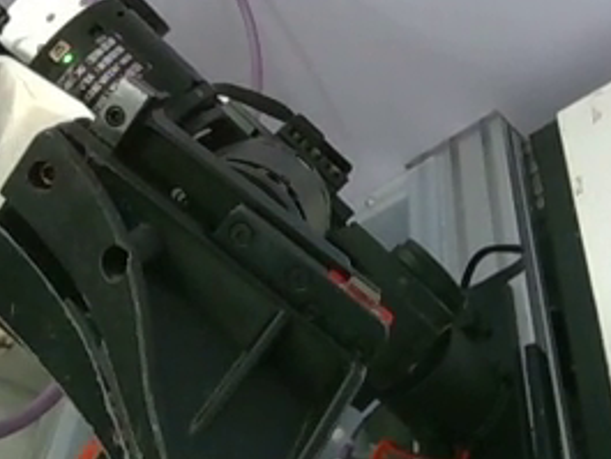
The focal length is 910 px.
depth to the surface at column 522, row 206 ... 62 cm
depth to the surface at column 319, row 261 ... 22 cm
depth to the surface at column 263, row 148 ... 28 cm
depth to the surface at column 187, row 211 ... 22 cm
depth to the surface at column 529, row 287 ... 57 cm
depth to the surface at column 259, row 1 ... 66 cm
